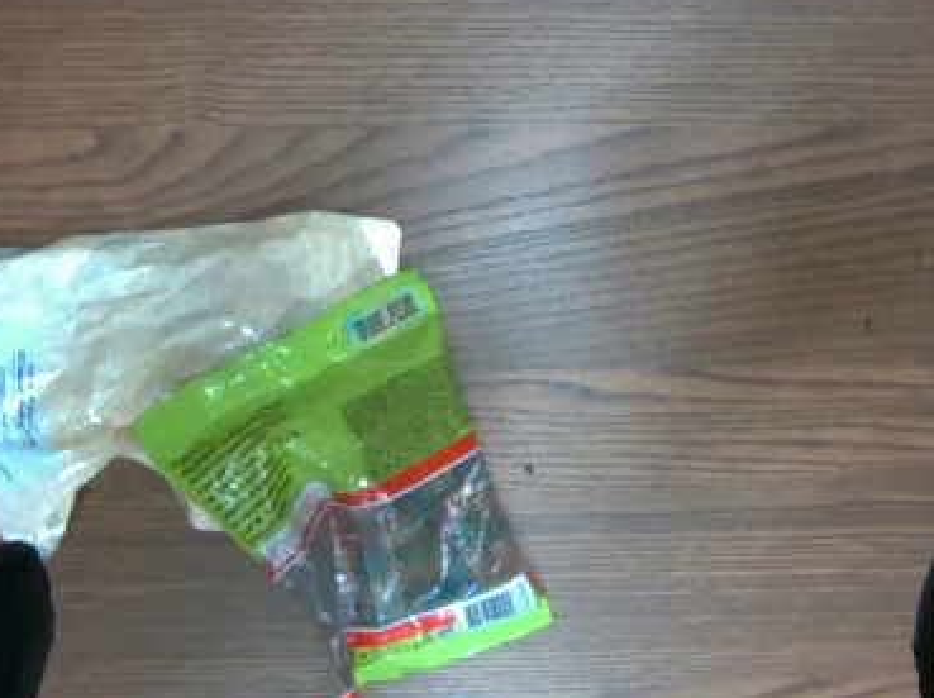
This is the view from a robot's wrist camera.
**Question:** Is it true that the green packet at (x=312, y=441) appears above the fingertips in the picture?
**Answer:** yes

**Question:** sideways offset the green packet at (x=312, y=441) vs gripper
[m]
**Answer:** 0.071 left

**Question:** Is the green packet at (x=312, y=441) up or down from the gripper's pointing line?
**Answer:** down

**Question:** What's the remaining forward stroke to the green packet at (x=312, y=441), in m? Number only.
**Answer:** 0.231

